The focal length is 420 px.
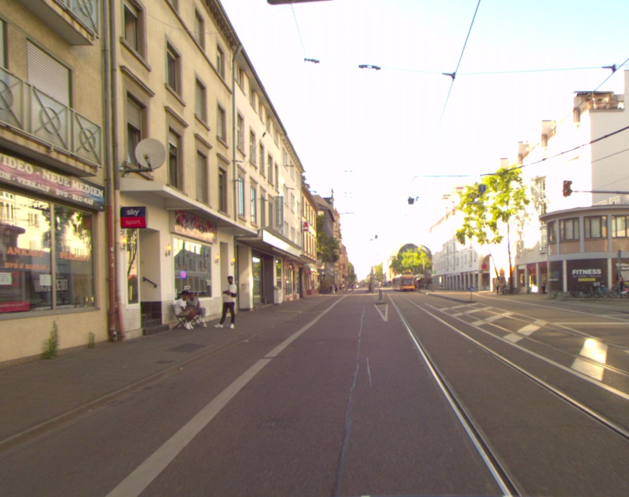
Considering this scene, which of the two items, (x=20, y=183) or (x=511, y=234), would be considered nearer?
(x=20, y=183)

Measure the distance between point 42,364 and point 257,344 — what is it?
5216 millimetres

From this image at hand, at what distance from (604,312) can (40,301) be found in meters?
15.2

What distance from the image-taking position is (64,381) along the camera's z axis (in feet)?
24.7

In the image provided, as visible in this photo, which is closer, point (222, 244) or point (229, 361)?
point (229, 361)

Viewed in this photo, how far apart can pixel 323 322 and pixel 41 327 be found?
11541mm

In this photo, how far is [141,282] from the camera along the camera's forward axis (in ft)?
44.8

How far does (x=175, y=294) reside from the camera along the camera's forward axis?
1456cm

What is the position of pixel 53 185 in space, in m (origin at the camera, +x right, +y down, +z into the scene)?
(-5.06, -1.18, 9.22)

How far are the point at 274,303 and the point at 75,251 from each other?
19.5 metres

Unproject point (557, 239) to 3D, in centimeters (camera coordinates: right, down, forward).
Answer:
(1846, -66, 2994)

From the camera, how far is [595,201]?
28.0m

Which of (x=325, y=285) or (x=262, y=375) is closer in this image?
(x=262, y=375)

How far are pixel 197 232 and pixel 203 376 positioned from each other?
28.9 ft

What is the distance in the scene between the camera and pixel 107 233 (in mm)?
10964

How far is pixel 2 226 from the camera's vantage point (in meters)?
8.74

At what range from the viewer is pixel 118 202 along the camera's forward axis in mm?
11805

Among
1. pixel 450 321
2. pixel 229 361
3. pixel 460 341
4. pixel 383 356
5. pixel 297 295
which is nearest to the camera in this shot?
pixel 460 341

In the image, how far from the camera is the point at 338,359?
9.07 meters

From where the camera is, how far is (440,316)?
13.6 m

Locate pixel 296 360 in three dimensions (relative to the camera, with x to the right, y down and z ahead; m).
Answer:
(-0.34, 2.52, 9.28)

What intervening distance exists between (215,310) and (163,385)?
34.0 feet

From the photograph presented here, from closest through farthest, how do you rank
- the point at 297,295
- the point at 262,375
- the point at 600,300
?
1. the point at 262,375
2. the point at 600,300
3. the point at 297,295
